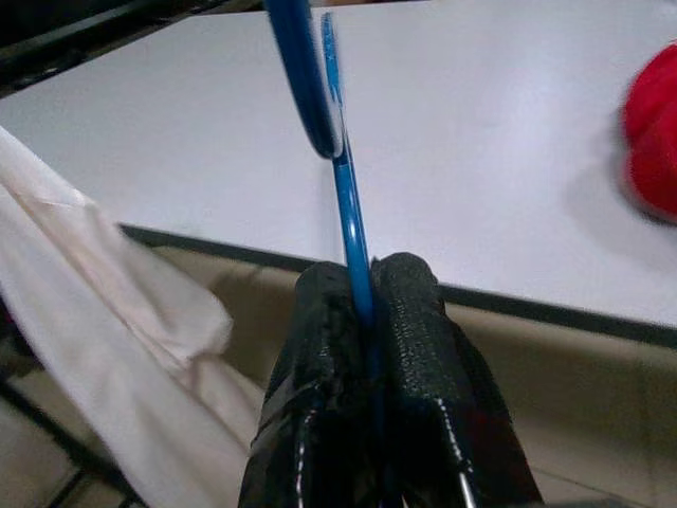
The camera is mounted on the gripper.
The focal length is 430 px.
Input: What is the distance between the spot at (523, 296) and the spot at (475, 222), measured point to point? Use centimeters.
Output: 6.5 centimeters
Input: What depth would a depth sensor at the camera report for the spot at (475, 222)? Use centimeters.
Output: 26.2 centimeters
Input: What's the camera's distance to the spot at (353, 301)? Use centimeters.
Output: 7.9 centimeters
